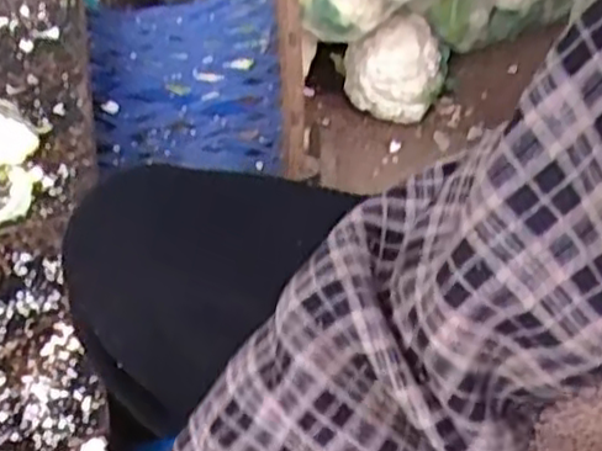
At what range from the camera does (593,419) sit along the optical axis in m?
0.263

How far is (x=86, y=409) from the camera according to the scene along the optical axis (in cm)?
56.6

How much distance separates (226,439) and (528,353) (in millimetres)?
137

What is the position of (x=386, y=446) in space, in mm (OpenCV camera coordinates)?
(34, 89, 317)

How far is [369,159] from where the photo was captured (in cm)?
120.6

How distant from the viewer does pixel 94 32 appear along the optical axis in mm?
985

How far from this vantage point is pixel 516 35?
4.311ft

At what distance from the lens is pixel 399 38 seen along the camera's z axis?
121.8 cm

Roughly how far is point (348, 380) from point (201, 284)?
170 mm

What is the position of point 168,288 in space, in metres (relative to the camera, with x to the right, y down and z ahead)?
(-0.073, 0.037, 0.467)

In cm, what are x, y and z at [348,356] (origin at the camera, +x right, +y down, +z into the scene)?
(2.0, 5.3, 32.6)

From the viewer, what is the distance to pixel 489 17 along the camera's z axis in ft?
4.219

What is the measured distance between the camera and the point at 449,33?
1274 millimetres

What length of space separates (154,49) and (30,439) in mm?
551

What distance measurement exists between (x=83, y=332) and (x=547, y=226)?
12.28 inches

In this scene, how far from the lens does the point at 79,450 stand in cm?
54.5
